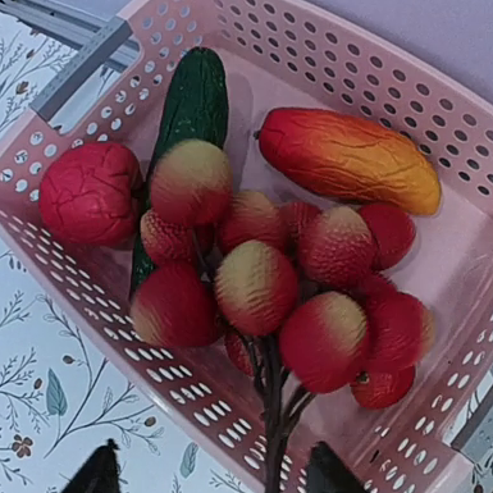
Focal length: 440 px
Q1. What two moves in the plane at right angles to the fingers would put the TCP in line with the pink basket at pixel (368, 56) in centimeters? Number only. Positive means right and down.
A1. +8.9, -8.7

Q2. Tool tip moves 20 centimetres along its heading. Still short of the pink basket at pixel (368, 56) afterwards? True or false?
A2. false

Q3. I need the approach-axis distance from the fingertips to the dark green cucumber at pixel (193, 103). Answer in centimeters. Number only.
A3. 20.2

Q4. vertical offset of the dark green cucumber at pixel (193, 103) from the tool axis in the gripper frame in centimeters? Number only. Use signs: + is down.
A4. -5.4

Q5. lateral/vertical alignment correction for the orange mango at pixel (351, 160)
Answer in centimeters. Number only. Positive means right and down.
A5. +8.0, -3.0

